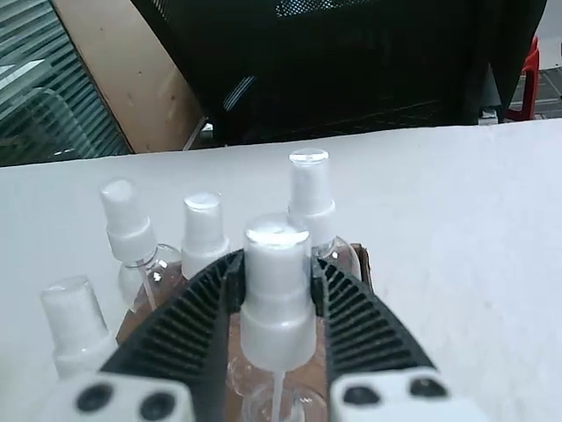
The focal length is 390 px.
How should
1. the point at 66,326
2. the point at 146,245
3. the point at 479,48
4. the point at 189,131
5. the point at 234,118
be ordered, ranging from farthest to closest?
1. the point at 189,131
2. the point at 234,118
3. the point at 479,48
4. the point at 146,245
5. the point at 66,326

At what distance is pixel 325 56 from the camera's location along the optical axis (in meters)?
0.498

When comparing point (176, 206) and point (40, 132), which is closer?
point (176, 206)

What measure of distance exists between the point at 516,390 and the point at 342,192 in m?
0.216

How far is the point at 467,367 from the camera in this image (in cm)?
24.1

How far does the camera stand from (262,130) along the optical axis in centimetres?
63.1

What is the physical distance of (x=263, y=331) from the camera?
0.436 ft

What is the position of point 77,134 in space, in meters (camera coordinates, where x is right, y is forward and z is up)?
(-0.616, 1.158, 0.222)

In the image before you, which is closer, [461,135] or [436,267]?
[436,267]

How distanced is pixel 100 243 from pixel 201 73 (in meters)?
0.273

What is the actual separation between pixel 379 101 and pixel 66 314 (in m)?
0.499

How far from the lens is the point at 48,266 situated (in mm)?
395

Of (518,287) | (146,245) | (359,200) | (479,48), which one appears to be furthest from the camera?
(479,48)

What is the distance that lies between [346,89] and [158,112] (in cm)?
93.9

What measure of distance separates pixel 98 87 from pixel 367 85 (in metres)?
0.872

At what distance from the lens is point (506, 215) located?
323 millimetres

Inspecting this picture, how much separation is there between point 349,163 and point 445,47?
0.640 ft

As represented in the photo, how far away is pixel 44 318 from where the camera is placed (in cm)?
34.1

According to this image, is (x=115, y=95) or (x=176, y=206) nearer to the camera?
(x=176, y=206)

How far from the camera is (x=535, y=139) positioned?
39.8 cm

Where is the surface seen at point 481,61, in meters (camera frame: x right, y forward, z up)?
(0.234, 0.483, 0.182)

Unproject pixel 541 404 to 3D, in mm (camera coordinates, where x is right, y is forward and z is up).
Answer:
(139, 218, -107)

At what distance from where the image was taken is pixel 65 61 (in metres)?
1.074
